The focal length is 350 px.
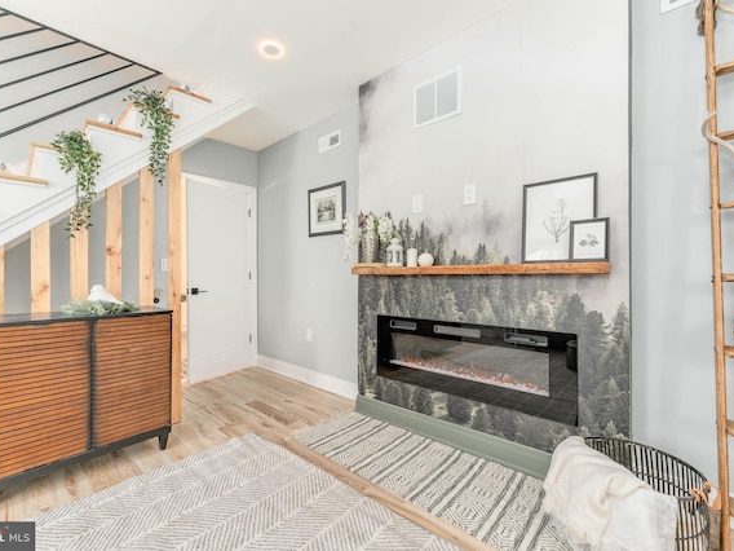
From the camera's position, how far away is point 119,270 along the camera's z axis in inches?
95.9

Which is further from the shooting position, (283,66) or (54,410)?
(283,66)

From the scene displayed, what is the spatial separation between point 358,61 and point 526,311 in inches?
85.7

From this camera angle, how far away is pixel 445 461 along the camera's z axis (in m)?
2.18

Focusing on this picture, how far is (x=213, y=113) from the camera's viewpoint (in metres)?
2.89

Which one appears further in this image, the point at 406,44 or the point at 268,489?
the point at 406,44

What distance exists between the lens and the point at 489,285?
2.22 meters

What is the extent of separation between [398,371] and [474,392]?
64 centimetres

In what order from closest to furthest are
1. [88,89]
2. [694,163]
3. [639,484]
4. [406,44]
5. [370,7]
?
1. [639,484]
2. [694,163]
3. [370,7]
4. [406,44]
5. [88,89]

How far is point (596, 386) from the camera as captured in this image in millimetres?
1839

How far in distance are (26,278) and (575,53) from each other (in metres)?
4.20

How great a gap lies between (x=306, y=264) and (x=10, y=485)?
261cm

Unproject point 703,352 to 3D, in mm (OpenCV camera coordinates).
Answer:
(1564, 358, 1671)

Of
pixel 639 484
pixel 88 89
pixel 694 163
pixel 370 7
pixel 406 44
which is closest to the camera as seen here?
pixel 639 484

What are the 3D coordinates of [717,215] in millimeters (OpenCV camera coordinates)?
(1418, -243, 1456)

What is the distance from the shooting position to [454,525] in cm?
163

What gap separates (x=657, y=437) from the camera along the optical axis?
70.0 inches

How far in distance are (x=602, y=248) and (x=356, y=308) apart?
2009 millimetres

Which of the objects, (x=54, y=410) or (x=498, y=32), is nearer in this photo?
(x=54, y=410)

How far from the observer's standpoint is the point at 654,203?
1.79m

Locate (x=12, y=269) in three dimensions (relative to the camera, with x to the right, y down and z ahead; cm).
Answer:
(-283, -5, 274)

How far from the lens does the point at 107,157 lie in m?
2.35

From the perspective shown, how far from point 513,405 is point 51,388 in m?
2.59
